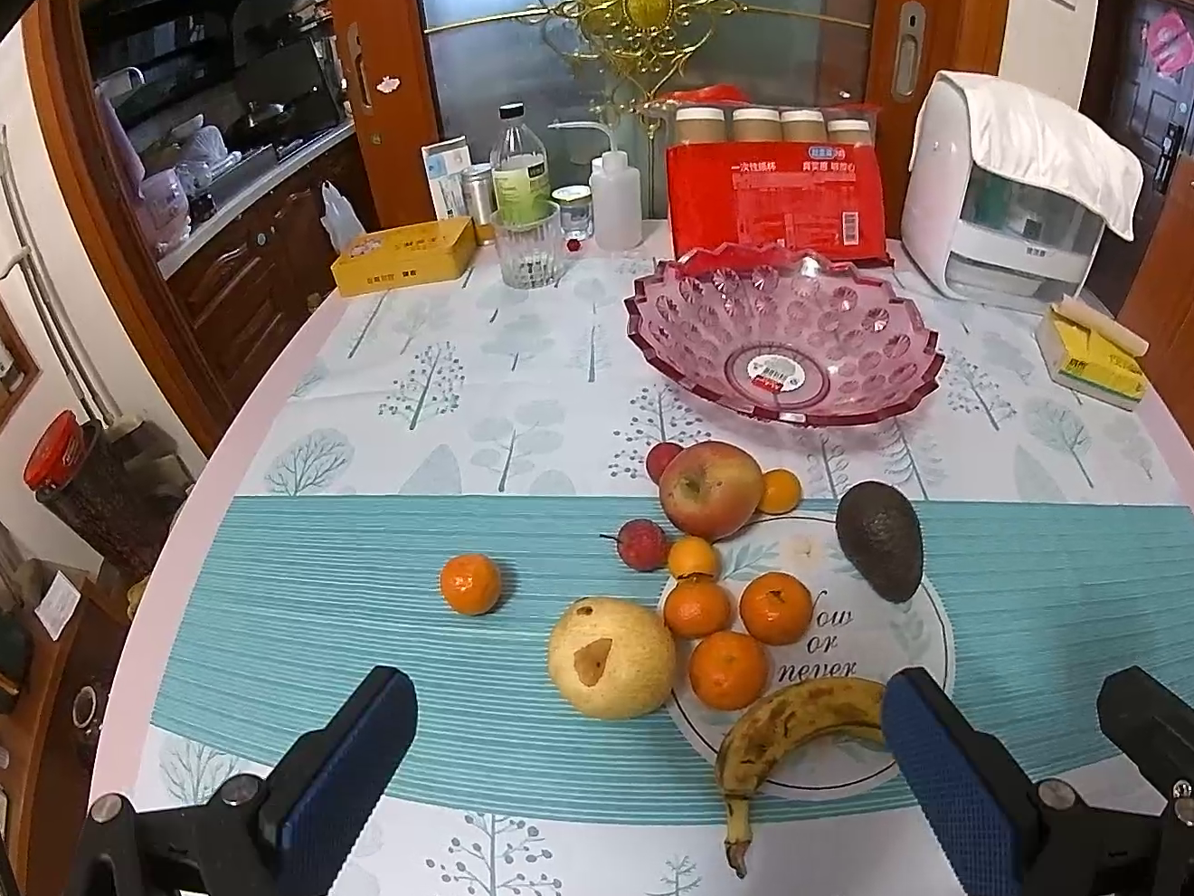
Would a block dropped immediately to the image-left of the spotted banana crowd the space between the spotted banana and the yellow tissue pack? No
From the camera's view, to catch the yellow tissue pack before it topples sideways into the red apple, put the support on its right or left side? Left
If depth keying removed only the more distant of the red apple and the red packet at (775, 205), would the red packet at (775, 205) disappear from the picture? Yes
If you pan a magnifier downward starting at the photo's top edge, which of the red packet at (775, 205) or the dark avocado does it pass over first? The red packet
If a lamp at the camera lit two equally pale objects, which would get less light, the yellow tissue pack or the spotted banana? The yellow tissue pack
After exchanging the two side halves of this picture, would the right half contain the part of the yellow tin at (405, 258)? Yes
